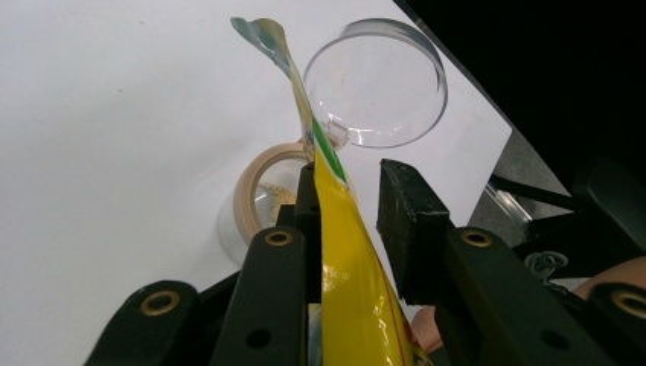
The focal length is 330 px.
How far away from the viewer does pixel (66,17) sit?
10 inches

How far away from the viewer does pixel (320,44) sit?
14 inches

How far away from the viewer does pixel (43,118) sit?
9 inches

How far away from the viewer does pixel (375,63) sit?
7 inches

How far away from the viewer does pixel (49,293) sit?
8 inches

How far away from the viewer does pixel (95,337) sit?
9 inches

